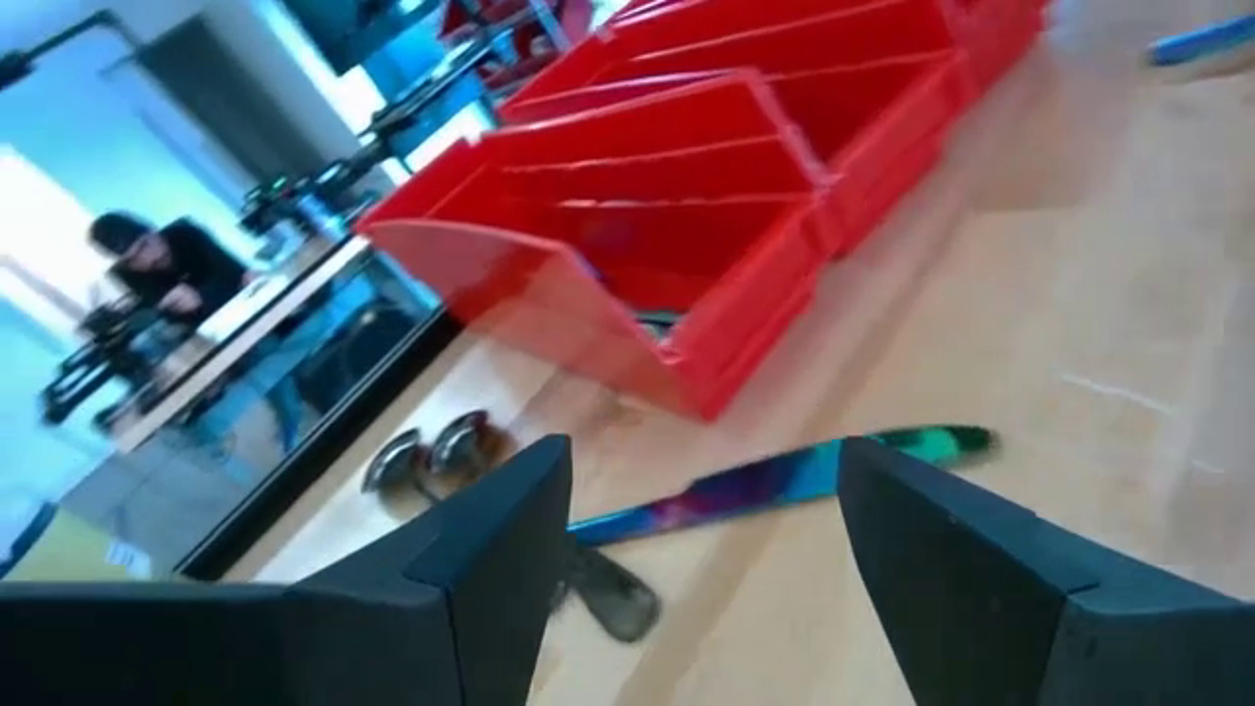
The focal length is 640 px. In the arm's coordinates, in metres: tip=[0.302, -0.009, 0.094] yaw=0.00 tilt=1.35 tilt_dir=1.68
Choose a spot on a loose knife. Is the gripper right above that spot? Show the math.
Loose knife: at (787, 487)
Where the gripper would land: below the picture
Gap right in the picture: about 0.001 m
Gap up in the picture: about 0.077 m
Picture right, in the arm's axes = (cos(yaw), sin(yaw)) = (cos(0.00), sin(0.00)) = (1.000, 0.000)
Picture up, in the arm's axes = (-sin(yaw), cos(yaw)) = (0.000, 1.000)
Move = gap right * picture right + gap up * picture up = 0.001 * (1.000, 0.000) + 0.077 * (0.000, 1.000) = (0.001, 0.077) m
Target = tip + move = (0.302, -0.009) + (0.001, 0.077) = (0.303, 0.068) m
Length of the move = sqrt(0.001^2 + 0.077^2) = 0.077 m
Lined up (within 0.02 m)? 0.077 >= 0.02, so no
